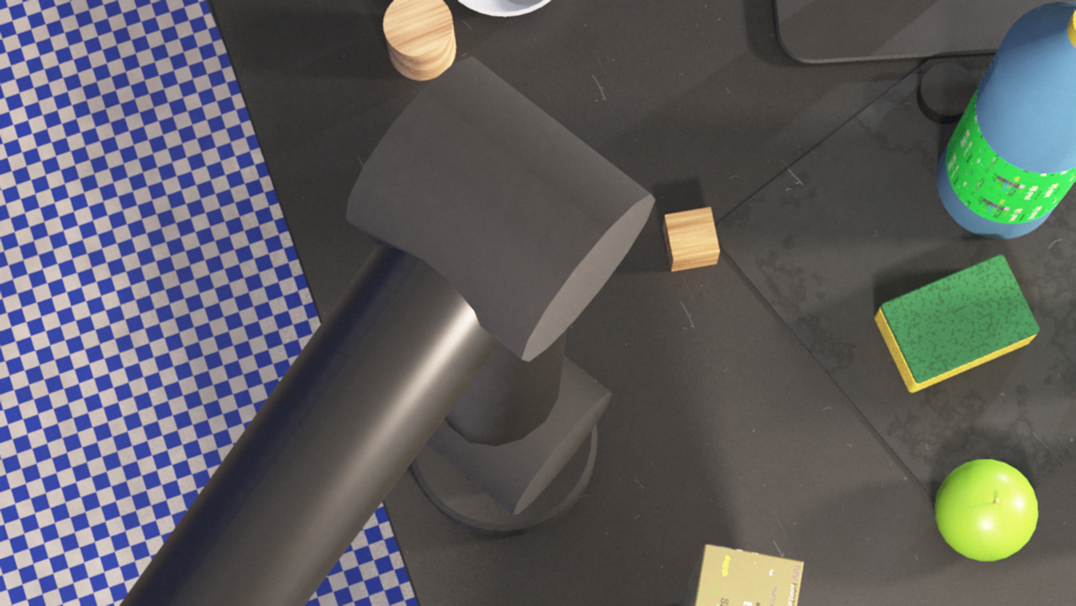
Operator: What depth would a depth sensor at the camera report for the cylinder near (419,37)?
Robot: The depth is 5.2 ft.
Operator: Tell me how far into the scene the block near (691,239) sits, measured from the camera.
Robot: Estimated at 5.1 ft.
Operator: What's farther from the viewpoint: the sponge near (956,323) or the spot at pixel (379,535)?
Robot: It would be the spot at pixel (379,535).
